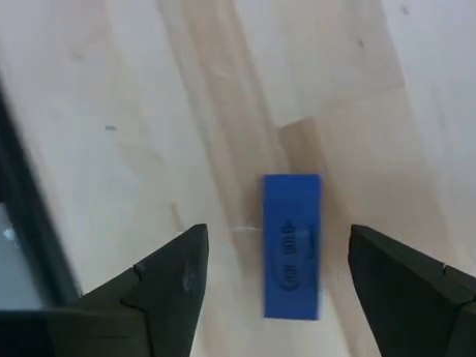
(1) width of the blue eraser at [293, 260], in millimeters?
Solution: 18 mm.
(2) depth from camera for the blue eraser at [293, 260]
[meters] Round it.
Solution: 0.11 m.
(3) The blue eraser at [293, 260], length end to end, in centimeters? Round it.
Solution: 5 cm.
